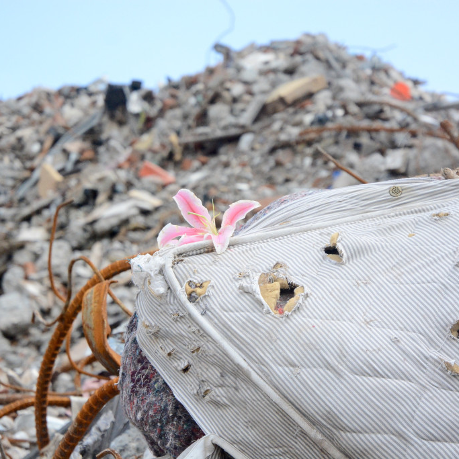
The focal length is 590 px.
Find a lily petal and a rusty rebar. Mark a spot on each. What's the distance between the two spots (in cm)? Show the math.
Lily petal: pixel (175, 233), depth ≈ 92.8 cm
Rusty rebar: pixel (58, 345), depth ≈ 127.4 cm
Gap across the image ≈ 36.2 cm
Depth gap = 127.4 - 92.8 = 34.6 cm
Distance = sqrt(gap across the image^2 + depth gap^2) = sqrt(36.2^2 + 34.6^2) = 50.1 cm
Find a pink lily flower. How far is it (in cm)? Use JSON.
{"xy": [203, 222], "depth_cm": 91.9}
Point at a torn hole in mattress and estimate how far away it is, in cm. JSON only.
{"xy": [279, 290], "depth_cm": 80.7}
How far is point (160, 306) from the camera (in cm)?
83.2
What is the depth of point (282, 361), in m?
0.750
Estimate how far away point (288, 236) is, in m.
0.903
